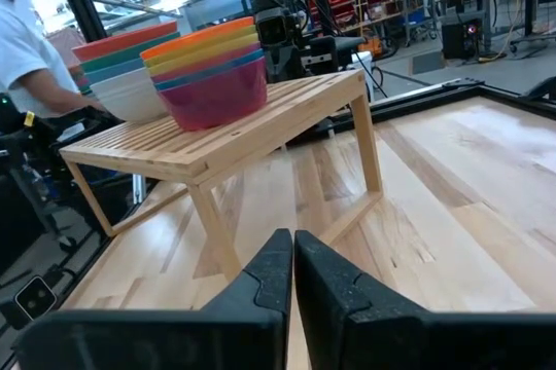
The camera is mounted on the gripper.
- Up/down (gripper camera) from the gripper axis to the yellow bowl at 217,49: up
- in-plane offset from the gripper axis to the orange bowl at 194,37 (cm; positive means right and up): [-8.0, 8.0]
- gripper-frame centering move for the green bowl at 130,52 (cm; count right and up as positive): [-18.3, 6.9]
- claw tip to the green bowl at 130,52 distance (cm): 42.2
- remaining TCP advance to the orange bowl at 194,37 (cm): 27.8
